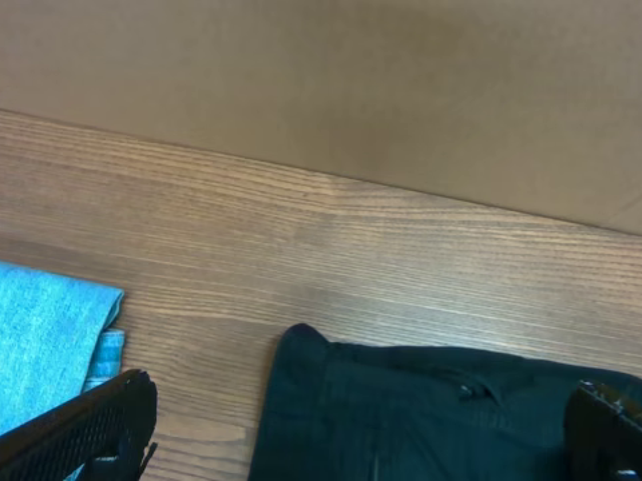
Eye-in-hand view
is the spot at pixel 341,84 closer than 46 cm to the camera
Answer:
yes
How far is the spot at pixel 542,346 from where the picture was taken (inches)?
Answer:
about 15.3 in
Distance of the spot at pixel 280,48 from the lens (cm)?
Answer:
about 31.9 cm
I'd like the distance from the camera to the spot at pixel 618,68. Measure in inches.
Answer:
about 10.3 in
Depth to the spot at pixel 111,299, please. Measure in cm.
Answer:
about 37.7 cm
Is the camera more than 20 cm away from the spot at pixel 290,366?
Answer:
yes
